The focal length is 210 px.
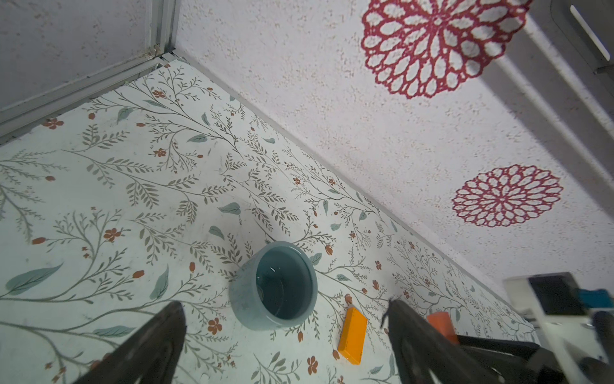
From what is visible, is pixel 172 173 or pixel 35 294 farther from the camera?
pixel 172 173

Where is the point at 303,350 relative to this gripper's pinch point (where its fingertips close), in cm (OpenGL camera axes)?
(1.9, -13.3, -16.9)

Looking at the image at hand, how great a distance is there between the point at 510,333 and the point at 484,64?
60.3cm

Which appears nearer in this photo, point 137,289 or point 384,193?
point 137,289

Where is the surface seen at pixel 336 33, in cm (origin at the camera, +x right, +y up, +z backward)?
(7.9, 24.3, -35.5)

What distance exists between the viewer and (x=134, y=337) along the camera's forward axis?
0.072m

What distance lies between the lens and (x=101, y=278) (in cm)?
20.2

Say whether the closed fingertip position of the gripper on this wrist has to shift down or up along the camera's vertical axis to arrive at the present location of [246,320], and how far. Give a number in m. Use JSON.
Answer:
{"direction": "down", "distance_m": 0.076}

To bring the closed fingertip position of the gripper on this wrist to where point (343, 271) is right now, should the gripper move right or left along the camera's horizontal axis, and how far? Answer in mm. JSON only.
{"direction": "right", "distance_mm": 91}

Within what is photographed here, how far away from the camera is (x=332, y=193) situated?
0.440 meters

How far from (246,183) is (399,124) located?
316 mm

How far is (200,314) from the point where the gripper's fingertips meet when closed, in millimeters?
178

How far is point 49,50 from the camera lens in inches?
10.84

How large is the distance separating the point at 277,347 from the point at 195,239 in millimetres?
152

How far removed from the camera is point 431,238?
576 millimetres

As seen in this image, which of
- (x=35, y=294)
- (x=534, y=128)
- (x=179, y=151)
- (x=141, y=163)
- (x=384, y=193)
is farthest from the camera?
(x=384, y=193)

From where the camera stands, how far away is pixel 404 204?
541 mm

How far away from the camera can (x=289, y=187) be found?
0.387 m

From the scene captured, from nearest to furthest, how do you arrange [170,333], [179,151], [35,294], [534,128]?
1. [170,333]
2. [35,294]
3. [179,151]
4. [534,128]

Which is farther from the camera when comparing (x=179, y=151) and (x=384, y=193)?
(x=384, y=193)

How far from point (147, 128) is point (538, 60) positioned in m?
0.563

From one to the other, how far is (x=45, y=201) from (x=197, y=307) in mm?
176

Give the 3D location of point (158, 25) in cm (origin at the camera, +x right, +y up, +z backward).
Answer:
(-24.0, 28.4, -39.7)

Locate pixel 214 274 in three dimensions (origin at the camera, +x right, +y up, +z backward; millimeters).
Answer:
(-87, -93, -254)

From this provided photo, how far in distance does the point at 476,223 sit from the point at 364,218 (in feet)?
0.992

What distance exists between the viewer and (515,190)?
43.9 cm

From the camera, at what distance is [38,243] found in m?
0.192
